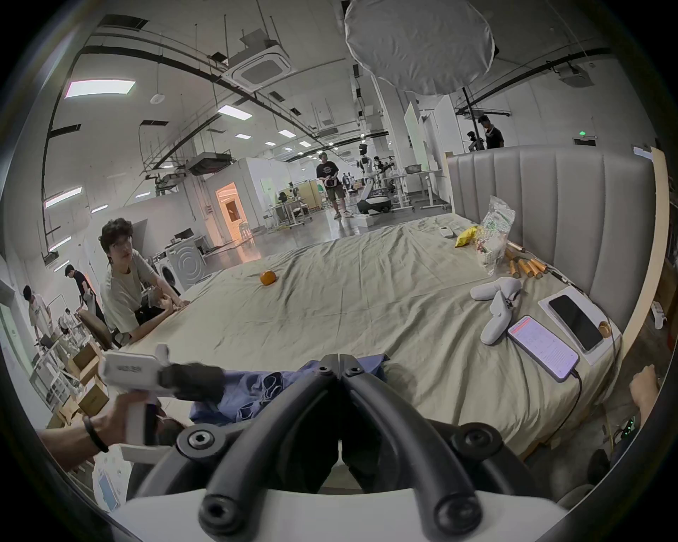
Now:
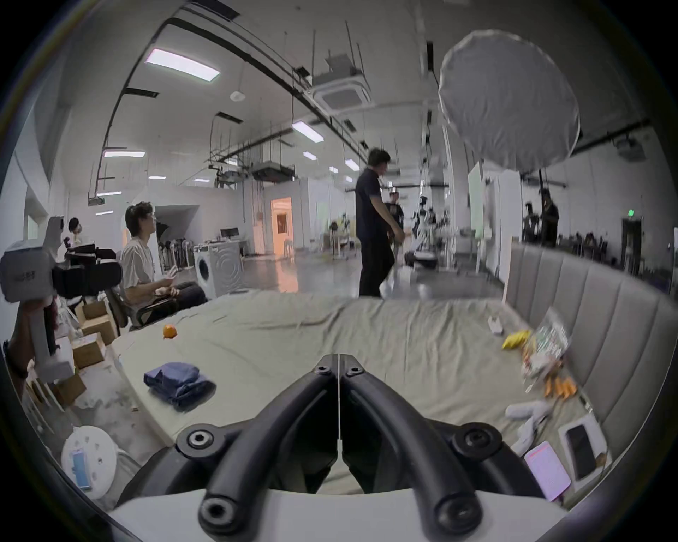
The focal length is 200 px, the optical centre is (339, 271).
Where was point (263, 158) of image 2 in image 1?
[196, 152]
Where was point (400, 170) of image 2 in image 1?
[337, 128]
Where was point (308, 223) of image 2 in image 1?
[257, 202]
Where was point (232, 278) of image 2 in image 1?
[198, 275]
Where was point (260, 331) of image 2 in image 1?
[226, 298]
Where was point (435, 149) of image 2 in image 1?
[368, 99]
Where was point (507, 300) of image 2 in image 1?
[457, 212]
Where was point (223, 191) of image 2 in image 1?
[166, 197]
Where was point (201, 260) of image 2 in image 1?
[164, 268]
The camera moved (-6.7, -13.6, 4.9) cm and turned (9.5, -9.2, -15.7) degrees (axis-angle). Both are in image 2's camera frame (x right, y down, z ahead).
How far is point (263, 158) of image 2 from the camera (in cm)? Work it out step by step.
Match in image 1: (196, 152)
Lens distortion: too large to triangulate
Depth ≈ 720.1 cm
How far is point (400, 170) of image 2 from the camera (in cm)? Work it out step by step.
Match in image 1: (337, 128)
Lens distortion: too large to triangulate
Depth ≈ 744.0 cm
